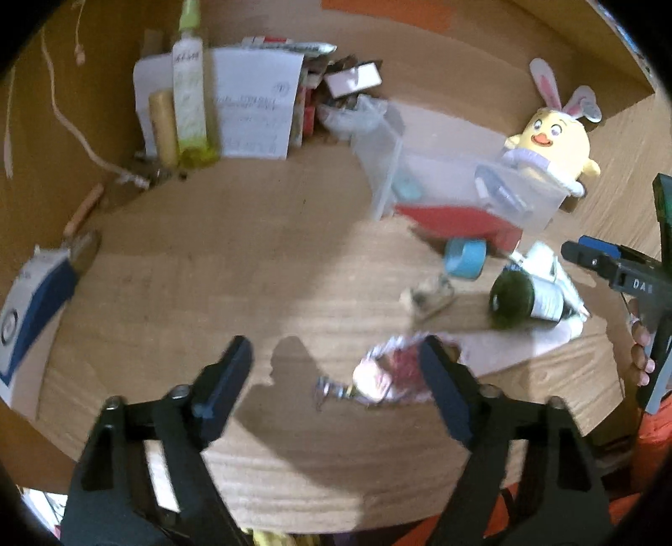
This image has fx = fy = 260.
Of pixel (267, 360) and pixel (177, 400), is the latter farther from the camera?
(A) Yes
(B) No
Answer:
(B)
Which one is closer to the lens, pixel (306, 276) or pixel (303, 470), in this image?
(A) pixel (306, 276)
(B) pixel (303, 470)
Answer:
(B)
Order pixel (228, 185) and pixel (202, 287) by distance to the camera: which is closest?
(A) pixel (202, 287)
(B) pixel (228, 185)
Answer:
(A)
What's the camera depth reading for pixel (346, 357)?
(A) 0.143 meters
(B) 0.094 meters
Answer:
(A)
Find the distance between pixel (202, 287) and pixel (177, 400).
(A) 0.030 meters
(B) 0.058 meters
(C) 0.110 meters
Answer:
(C)
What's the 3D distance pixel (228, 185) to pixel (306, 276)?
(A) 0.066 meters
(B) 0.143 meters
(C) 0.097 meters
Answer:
(B)
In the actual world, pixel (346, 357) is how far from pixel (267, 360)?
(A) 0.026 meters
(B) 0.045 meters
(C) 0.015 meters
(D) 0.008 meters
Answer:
(B)
